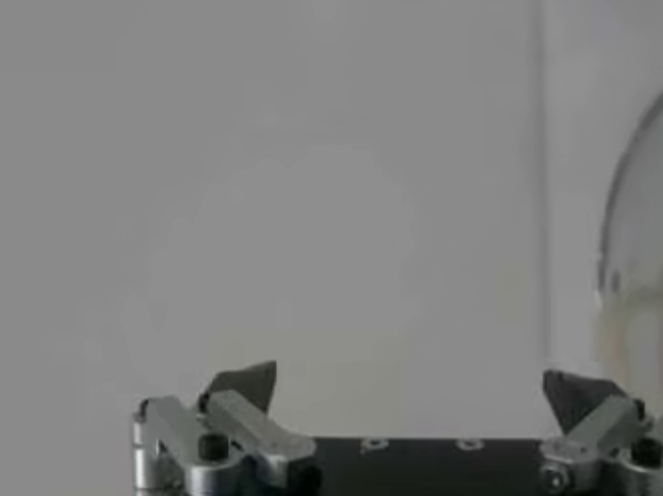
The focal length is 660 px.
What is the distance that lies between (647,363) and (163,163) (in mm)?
360

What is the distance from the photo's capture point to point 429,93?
1.633 ft

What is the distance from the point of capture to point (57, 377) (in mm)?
531

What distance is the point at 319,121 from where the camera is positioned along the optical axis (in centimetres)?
49.9

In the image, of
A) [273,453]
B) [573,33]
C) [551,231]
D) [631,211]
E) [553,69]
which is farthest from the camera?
[551,231]

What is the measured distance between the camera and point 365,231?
1.697 ft

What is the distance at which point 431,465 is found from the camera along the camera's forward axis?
0.16 meters

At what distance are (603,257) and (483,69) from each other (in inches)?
6.89

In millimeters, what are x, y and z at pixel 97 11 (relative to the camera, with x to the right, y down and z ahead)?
(-168, -171, 478)

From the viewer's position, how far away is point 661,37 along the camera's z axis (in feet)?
1.07

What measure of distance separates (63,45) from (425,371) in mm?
371

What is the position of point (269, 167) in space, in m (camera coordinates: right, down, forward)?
(-0.046, -0.062, 0.505)

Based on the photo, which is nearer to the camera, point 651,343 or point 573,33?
point 651,343

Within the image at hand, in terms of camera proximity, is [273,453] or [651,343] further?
[651,343]

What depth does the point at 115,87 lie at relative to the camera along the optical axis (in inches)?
19.27

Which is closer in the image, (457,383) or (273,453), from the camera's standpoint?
(273,453)

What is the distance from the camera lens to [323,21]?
0.48 meters

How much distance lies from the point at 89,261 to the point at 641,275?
39.0cm

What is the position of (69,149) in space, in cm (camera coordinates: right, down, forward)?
(-19.3, -7.4, 49.7)

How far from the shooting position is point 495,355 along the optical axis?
1.771 feet

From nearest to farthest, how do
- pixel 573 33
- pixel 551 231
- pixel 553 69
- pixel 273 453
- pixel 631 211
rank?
pixel 273 453 → pixel 631 211 → pixel 573 33 → pixel 553 69 → pixel 551 231

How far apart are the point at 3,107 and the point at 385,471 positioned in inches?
17.48

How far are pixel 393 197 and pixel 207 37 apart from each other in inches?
7.21
